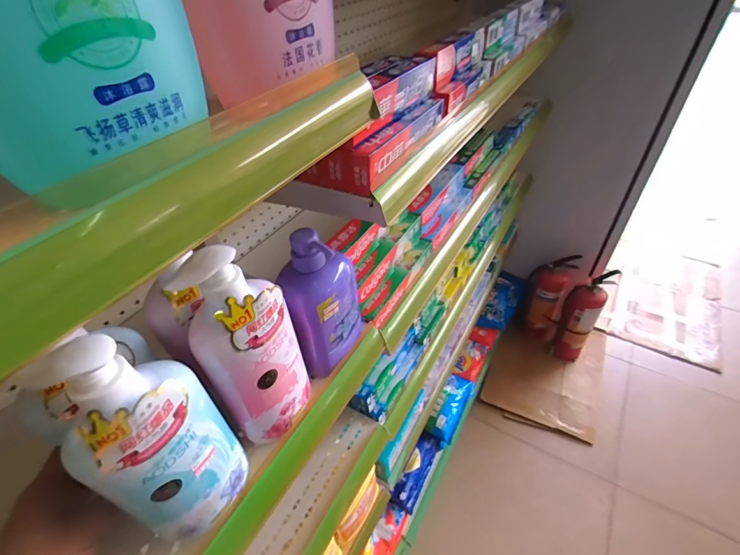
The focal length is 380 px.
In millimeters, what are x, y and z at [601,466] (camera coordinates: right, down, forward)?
(879, 716, 1428)

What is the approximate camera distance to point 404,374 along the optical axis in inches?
31.79

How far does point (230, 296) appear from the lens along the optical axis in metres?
0.299

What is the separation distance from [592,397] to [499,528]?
69.1cm

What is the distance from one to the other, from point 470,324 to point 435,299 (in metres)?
0.475

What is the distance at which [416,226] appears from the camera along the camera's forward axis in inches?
25.06

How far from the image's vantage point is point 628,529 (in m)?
1.296

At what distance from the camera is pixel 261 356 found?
33.1 cm

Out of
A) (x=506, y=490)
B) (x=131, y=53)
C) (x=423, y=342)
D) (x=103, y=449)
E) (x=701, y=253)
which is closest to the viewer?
(x=131, y=53)

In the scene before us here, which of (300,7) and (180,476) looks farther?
(180,476)

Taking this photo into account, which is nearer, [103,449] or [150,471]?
[103,449]

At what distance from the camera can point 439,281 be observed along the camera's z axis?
92.5cm

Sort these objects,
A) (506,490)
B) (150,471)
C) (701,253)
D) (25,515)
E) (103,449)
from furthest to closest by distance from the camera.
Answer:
1. (701,253)
2. (506,490)
3. (25,515)
4. (150,471)
5. (103,449)

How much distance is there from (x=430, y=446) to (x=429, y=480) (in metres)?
0.105

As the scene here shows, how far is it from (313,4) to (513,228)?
1.495 metres

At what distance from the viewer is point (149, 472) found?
0.858 feet

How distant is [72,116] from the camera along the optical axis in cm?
15.8

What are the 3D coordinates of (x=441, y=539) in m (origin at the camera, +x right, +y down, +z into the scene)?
(0.247, 0.902, 1.293)

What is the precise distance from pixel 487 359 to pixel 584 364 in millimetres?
495

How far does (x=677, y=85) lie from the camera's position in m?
1.566

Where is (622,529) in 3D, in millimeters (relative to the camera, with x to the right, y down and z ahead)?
(875, 872, 1302)

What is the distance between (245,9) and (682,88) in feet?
6.677

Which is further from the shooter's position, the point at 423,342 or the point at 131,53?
the point at 423,342
